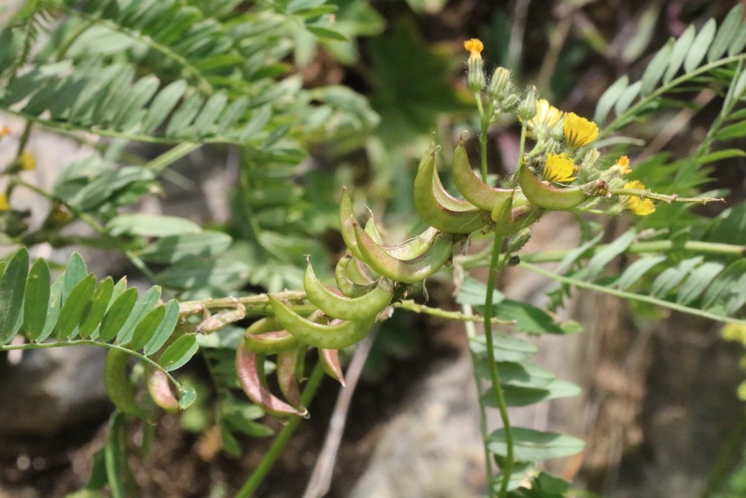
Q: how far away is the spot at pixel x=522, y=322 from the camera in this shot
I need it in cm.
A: 35.9
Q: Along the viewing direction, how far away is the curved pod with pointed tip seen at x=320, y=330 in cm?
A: 26.8
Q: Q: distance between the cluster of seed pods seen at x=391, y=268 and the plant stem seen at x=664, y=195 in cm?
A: 7.2
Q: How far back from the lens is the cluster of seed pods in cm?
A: 26.0
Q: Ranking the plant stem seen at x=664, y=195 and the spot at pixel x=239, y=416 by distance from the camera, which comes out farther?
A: spot at pixel x=239, y=416
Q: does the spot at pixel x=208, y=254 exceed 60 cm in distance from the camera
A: No
